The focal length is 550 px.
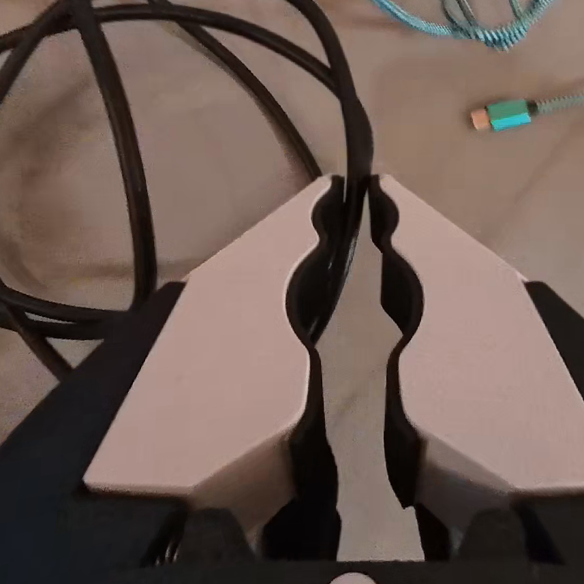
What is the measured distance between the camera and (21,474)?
7.4 centimetres

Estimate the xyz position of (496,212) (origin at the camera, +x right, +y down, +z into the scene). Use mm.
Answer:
(90, -35, 224)

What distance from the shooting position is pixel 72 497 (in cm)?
7.1

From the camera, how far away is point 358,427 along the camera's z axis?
0.217m

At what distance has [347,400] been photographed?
217 mm

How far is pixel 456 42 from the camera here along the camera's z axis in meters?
0.224

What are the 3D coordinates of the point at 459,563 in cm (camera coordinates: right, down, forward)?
(1.7, 2.6, 5.5)

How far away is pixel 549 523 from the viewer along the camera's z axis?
61mm

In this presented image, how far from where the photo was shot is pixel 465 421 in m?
0.072

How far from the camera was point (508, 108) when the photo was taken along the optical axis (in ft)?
0.715

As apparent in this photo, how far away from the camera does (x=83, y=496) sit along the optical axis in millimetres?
70
